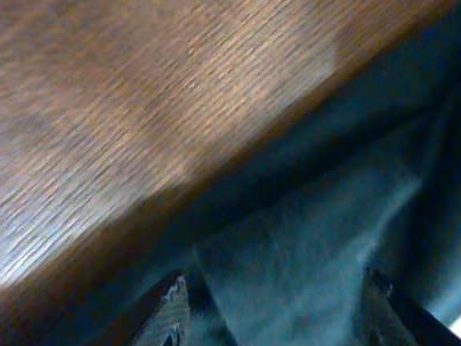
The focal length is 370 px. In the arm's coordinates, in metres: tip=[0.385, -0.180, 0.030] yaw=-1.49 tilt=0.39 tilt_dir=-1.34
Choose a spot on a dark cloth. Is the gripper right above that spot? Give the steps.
Dark cloth: at (444, 161)
Spot straight below the gripper: (232, 215)
Offset right in the image ≈ 0.086 m
Offset up in the image ≈ 0.010 m
Image right, in the arm's axes = (cos(yaw), sin(yaw)) = (cos(-1.49), sin(-1.49)) = (0.081, -0.997)
Image up, in the arm's axes = (-sin(yaw), cos(yaw)) = (0.997, 0.081)
Move = offset right * image right + offset up * image up = 0.086 * (0.081, -0.997) + 0.010 * (0.997, 0.081) = (0.017, -0.085) m
New position = tip + move = (0.385, -0.180) + (0.017, -0.085) = (0.402, -0.265) m
Length of the move = sqrt(0.017^2 + (-0.085)^2) = 0.087 m
Lined up (within 0.02 m)? 0.087 >= 0.02, so no
